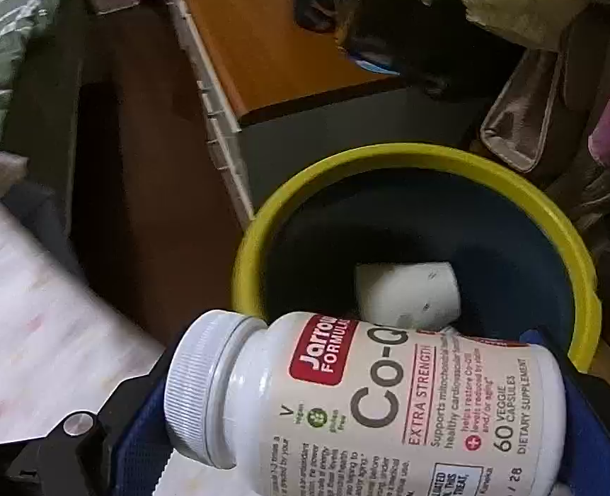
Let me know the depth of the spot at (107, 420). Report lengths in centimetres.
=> Depth: 8.1 centimetres.
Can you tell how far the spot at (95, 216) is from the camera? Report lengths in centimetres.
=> The depth is 128.0 centimetres.
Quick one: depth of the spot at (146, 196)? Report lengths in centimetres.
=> Looks like 132.7 centimetres.
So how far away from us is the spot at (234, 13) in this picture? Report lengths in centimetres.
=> I'd say 78.3 centimetres.
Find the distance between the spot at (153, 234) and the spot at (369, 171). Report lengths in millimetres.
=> approx 1031 millimetres
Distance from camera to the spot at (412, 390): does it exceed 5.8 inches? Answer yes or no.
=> no
